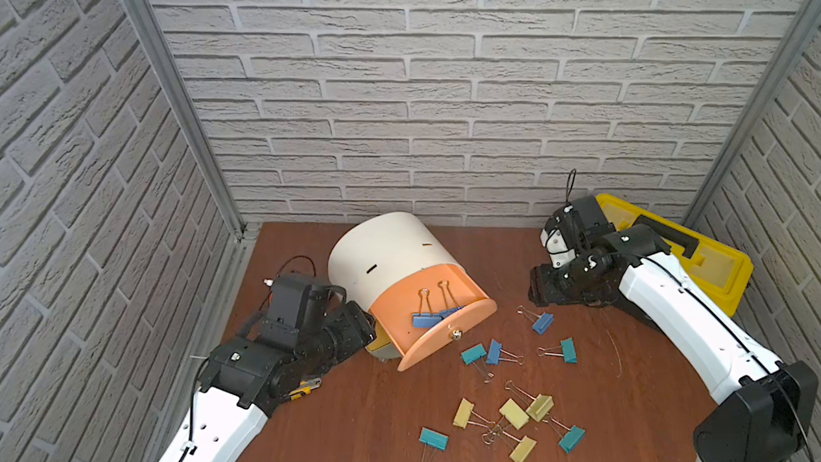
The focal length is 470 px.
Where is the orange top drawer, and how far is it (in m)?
(395, 313), 0.843 m
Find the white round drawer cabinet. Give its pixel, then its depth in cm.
(381, 249), 90.3 cm
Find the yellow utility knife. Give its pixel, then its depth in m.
(306, 387), 0.935 m
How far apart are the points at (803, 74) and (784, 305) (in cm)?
43.4
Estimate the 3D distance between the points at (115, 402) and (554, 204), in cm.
103.7
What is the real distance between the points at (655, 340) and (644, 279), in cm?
54.2
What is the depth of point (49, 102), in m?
0.653
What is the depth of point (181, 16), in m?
0.862
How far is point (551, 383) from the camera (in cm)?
96.4
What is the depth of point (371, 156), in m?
1.106
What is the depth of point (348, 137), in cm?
106.5
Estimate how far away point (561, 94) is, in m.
0.986
